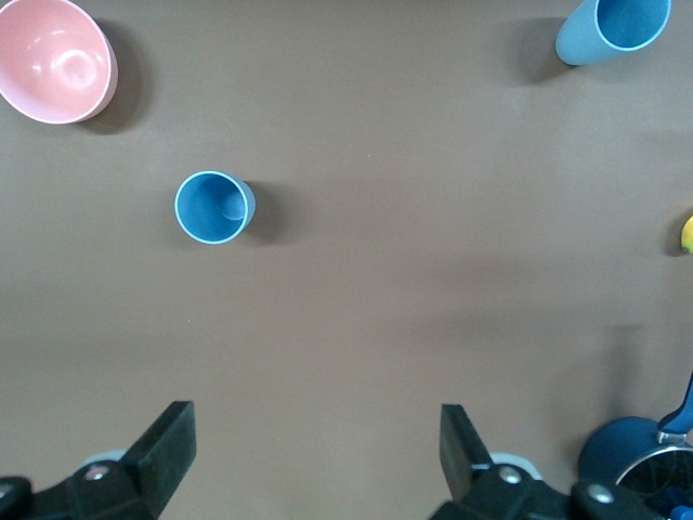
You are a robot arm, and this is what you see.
How much should the hand move up or down, in its own frame, to line up with the blue cup located at (214,203)? No need to be exact. Don't use digits. nine centimetres up
How far must the jaws travel forward to reach the level of the blue cup located at (214,203)? No need to be exact. Don't use digits. forty centimetres
Relative to the hand, does the blue cup located at (214,203) fall on the left or right? left
